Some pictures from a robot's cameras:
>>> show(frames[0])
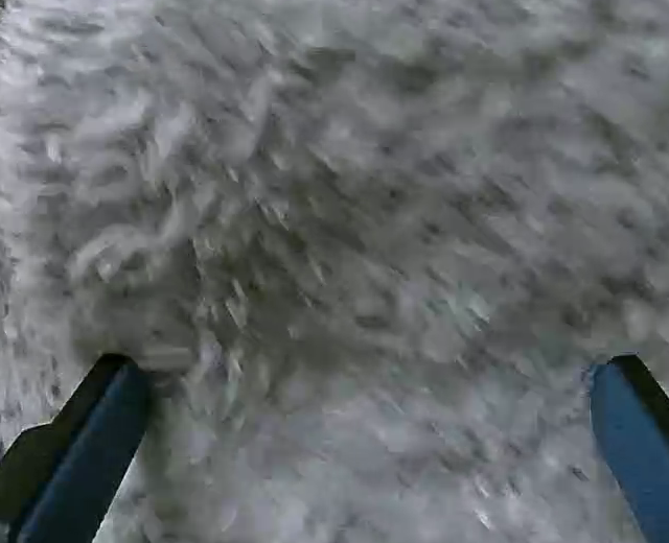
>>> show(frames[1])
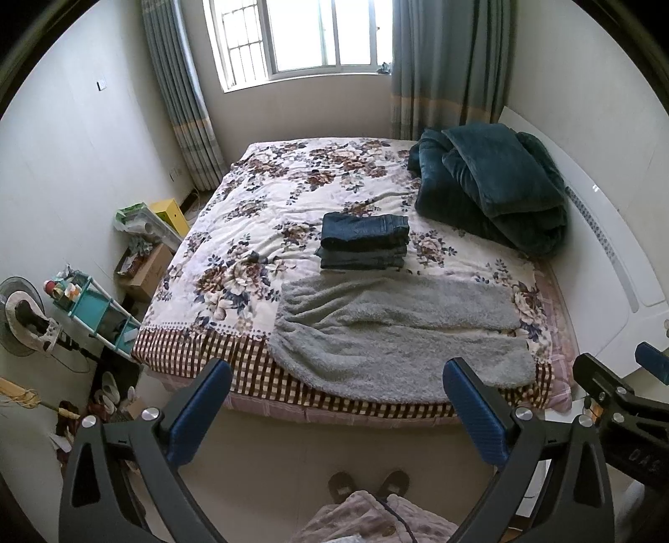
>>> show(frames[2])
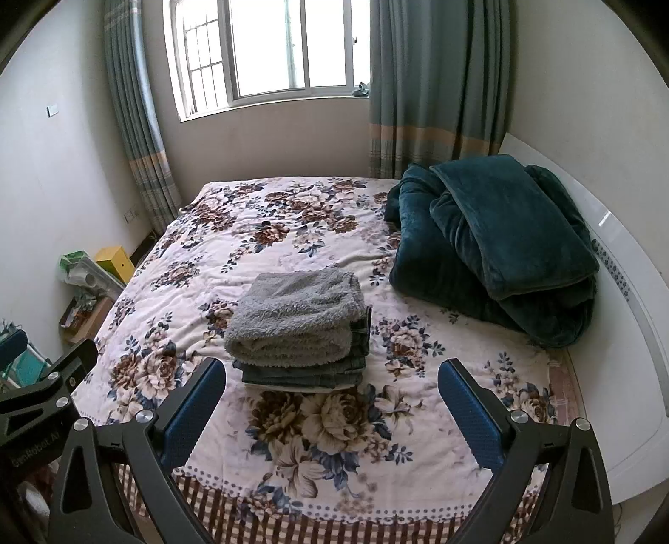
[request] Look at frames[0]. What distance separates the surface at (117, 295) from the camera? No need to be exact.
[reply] Approximately 12 centimeters.
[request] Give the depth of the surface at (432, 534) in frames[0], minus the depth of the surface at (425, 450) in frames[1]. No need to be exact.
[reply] -83 centimeters.
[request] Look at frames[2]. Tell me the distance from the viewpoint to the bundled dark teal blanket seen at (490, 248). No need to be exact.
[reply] Approximately 66 centimeters.
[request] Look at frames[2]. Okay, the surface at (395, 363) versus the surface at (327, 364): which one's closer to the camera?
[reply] The surface at (327, 364).
